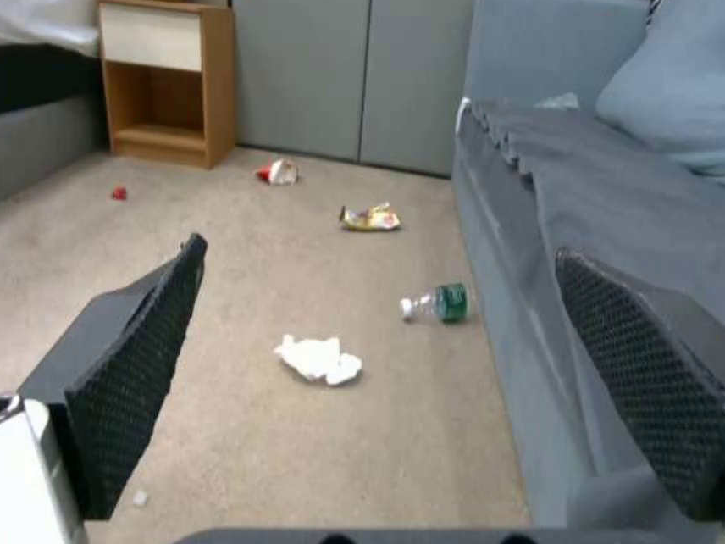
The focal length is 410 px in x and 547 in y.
I'd like to know the distance between the white tissue at (318, 359) and the snack wrapper at (369, 217). I need it in metres.
=> 0.58
camera to the white tissue at (318, 359) distance pls
I need it in metres.
=> 0.75
Looking at this photo, what's the depth of the snack wrapper at (369, 217)? I need it in metres.
=> 1.27
